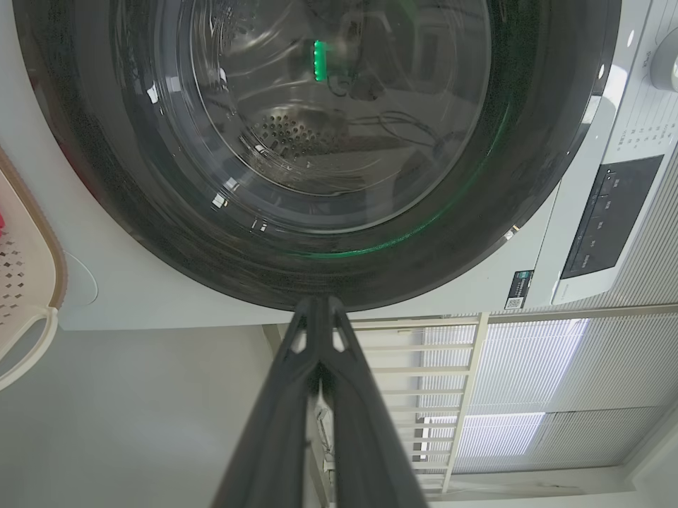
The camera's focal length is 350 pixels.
(1) From the camera, how far is point column 32, row 140 (meters)?
Solution: 0.326
(2) Estimate depth: the control panel near column 612, row 212. (Unit: meters)
Solution: 0.388
(3) what depth is point column 488, row 187 at
(Unit: meters)
Solution: 0.325
(4) Tell me how far it is between the control panel near column 612, row 212 and point column 32, row 140. (Unit: meters)
Solution: 0.628
(5) which one is more distant point column 412, row 193 or point column 193, row 442
Solution: point column 193, row 442
(6) Say which is more distant from the camera: point column 133, row 44 or point column 181, row 405.
Solution: point column 181, row 405
(7) Checking: how far is point column 215, row 402 from my camera right now (meters)?
Solution: 1.063
